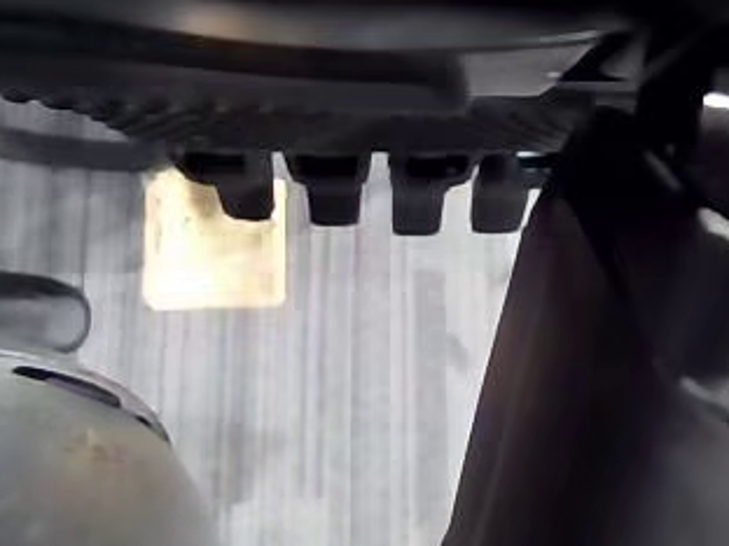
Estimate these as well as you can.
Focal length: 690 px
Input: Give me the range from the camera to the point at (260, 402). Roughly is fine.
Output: 0.63 metres.
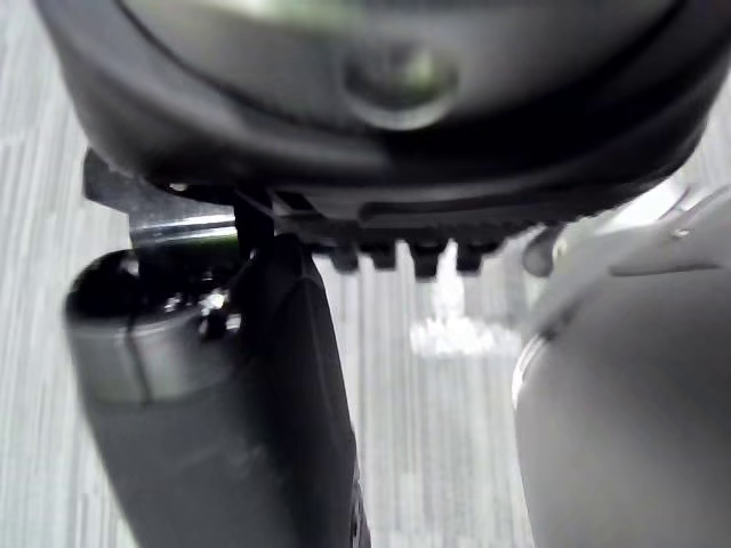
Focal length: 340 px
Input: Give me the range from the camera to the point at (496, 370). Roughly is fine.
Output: 0.56 metres.
